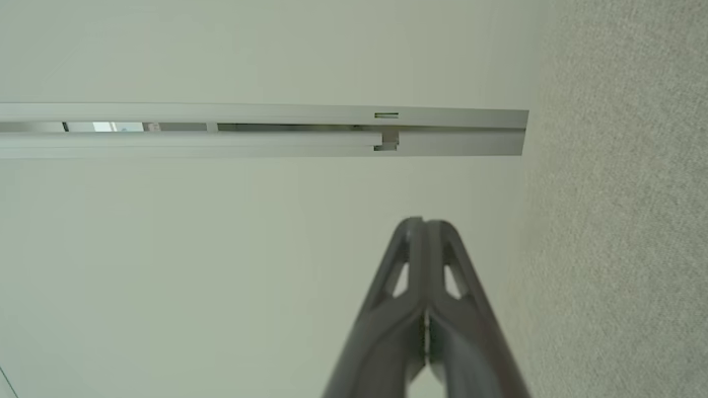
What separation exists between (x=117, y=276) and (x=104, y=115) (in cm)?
26.9

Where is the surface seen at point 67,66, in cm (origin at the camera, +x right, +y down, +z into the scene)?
(-35.4, -16.6, 65.7)

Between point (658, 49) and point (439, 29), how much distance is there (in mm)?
455

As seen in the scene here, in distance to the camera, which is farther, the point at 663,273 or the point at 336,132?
the point at 336,132

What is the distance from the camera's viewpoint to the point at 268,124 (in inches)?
27.91

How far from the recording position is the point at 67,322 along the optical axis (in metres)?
0.87

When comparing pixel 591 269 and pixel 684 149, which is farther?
pixel 591 269

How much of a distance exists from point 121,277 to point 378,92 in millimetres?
500

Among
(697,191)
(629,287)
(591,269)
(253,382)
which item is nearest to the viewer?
(697,191)

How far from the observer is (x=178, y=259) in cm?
81.2

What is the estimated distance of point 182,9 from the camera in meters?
0.62

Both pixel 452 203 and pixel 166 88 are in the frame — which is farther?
pixel 452 203

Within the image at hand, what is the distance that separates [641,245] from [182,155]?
62.8 cm

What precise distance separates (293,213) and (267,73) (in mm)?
214

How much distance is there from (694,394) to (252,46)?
1.948ft

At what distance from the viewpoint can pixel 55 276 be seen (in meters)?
0.82

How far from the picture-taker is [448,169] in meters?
0.73

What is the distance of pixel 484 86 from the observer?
674mm

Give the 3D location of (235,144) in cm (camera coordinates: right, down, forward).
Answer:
(-15.9, -7.5, 70.9)

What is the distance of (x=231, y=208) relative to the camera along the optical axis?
76.4cm

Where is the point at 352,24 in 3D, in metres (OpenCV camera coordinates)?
(-0.001, -0.218, 0.630)

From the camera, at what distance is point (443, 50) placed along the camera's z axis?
646 millimetres

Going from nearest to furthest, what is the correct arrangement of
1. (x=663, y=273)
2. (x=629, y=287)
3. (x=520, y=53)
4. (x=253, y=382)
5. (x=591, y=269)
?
(x=663, y=273) → (x=629, y=287) → (x=591, y=269) → (x=520, y=53) → (x=253, y=382)
